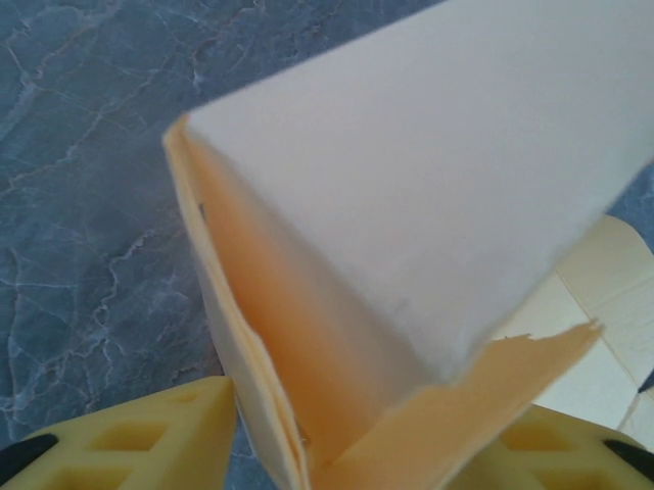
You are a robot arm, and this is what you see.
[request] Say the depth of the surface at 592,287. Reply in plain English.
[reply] From the lens, the surface at 592,287 is about 197 millimeters away.
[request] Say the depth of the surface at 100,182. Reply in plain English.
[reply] From the lens, the surface at 100,182 is about 135 millimeters away.
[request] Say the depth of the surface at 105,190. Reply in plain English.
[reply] From the lens, the surface at 105,190 is about 135 millimeters away.
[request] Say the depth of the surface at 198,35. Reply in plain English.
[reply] From the lens, the surface at 198,35 is about 159 millimeters away.
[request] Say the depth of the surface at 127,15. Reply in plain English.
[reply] From the lens, the surface at 127,15 is about 151 millimeters away.
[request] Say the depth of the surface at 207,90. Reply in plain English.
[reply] From the lens, the surface at 207,90 is about 155 millimeters away.
